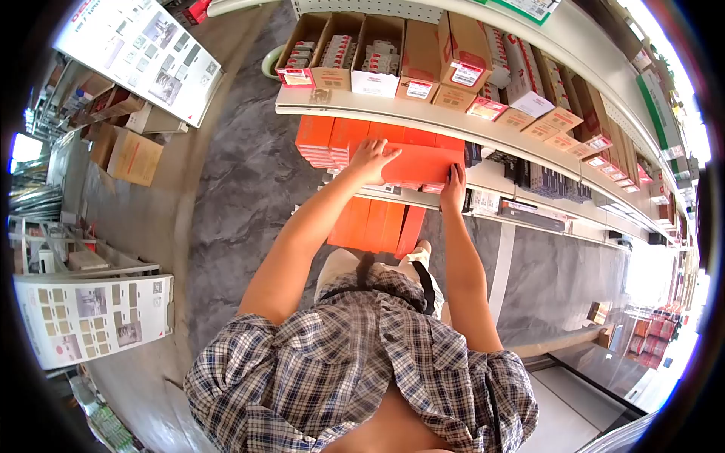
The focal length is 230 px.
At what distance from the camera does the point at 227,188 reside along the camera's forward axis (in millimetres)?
1410

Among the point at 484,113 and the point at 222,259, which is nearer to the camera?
the point at 484,113

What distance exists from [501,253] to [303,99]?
1577 millimetres

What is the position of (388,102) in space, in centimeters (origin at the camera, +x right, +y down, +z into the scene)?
(6.0, -26.2, 47.4)

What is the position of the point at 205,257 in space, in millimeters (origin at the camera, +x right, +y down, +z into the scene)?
(-1150, 288, 1408)

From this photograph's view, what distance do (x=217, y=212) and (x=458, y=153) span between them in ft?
5.20

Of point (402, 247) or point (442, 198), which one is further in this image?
point (402, 247)

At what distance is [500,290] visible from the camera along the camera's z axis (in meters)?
1.42

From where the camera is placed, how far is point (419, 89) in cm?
42.8

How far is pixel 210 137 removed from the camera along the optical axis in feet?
5.02

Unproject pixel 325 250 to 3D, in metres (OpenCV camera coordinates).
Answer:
(-0.226, 0.199, 1.401)

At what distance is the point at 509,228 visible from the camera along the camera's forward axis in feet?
4.79

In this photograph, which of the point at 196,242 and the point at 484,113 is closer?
the point at 484,113

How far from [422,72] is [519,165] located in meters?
0.74

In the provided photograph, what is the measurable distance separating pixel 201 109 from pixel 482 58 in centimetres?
212.5

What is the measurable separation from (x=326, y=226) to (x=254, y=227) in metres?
1.20

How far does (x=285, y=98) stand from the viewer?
1.578 feet

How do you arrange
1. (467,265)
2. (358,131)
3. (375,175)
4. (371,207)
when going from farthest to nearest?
(371,207)
(358,131)
(375,175)
(467,265)

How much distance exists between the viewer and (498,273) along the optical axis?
1.42 metres

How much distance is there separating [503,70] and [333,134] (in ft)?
1.56

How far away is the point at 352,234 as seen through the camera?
1364mm

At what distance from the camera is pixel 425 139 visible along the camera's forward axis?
0.68 metres

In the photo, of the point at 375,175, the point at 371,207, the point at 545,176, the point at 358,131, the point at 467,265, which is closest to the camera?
the point at 467,265
